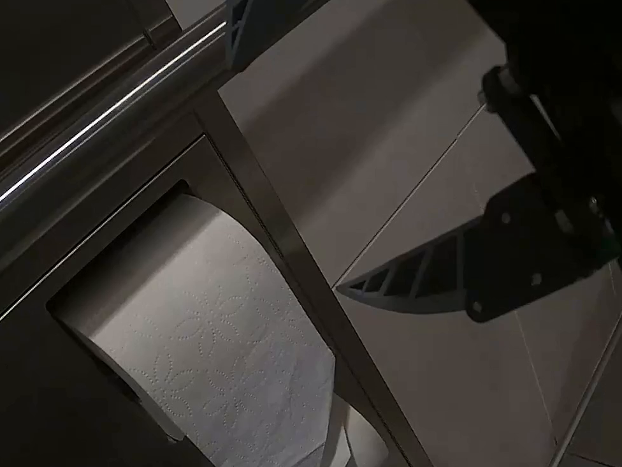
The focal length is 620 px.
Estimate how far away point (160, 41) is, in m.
0.389
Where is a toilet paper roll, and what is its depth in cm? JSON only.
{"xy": [188, 312], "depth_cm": 38.5}
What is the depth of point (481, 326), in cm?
77.8
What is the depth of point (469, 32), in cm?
65.0
